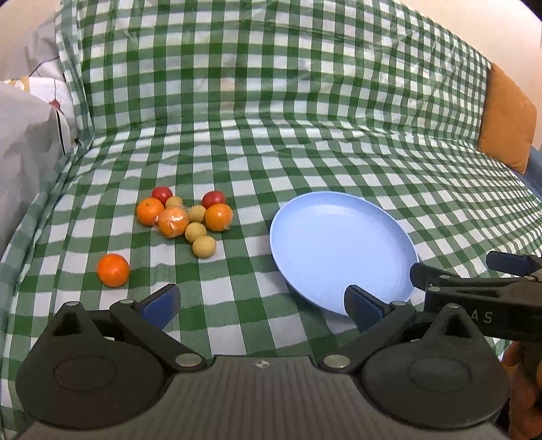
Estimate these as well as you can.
The lone orange @ 113,270 is how far from the green checked cloth @ 305,152?

0.401 m

How far away does the green checked cloth @ 305,152 sit from the point where this was shot?

0.485 m

How far is the lone orange @ 113,270 from me, looking through this camera?

0.235 m

How far from the camera would you say the spot at pixel 383,183 is?

0.450 m

What's the depth to the spot at pixel 393,262?

0.309 m

The spot at pixel 456,301 vs the spot at pixel 393,348, which is nearer the lens?

the spot at pixel 393,348

